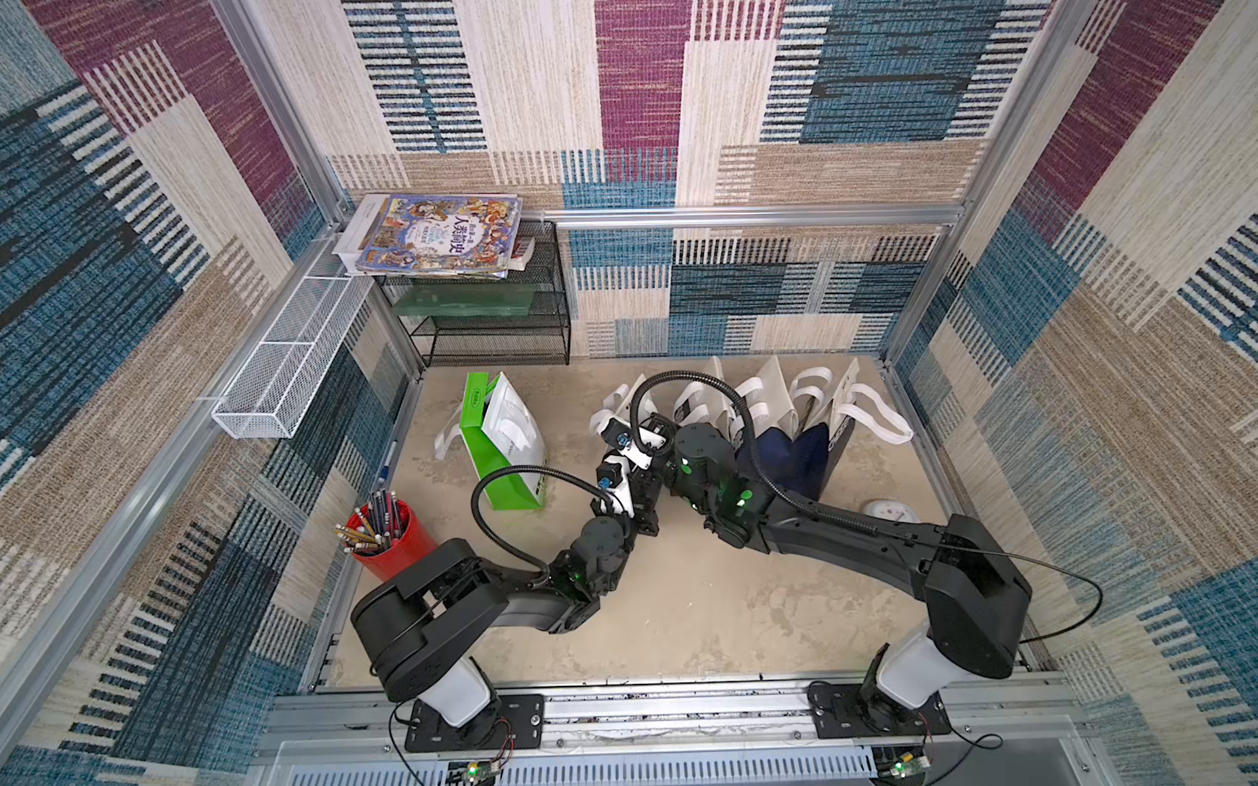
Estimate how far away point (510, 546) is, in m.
0.693
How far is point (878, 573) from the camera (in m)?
0.503
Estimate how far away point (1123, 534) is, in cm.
68.2
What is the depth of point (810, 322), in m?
1.205
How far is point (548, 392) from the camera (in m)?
1.190
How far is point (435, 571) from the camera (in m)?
0.492
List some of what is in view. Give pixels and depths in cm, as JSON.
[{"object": "black wire mesh shelf", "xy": [523, 316], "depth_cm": 96.3}, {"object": "green folder on shelf", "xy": [445, 299], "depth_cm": 100.0}]
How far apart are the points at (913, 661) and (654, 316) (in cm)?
84.4
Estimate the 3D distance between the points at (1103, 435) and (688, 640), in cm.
68.3
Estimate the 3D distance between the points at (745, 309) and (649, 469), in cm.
62.3
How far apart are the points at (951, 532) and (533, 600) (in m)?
0.438
